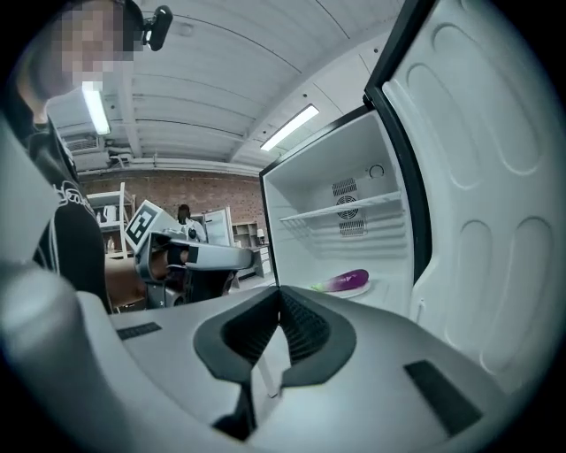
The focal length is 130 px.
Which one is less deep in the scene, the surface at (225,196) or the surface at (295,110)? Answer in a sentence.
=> Out of the surface at (225,196) and the surface at (295,110), closest to the camera is the surface at (295,110).
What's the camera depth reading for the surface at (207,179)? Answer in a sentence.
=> The camera sees the surface at (207,179) at a depth of 8.9 feet.
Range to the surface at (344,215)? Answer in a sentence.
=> Along the camera's viewing axis, the surface at (344,215) is 1.5 feet out.
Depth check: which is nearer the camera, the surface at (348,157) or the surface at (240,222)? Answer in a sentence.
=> Comparing the surface at (348,157) with the surface at (240,222), the nearer to the camera is the surface at (348,157).
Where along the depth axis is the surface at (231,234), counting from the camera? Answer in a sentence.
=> The depth at the surface at (231,234) is 6.4 feet.
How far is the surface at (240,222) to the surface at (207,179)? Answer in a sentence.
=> The real-world distance between the surface at (240,222) and the surface at (207,179) is approximately 4.1 feet.
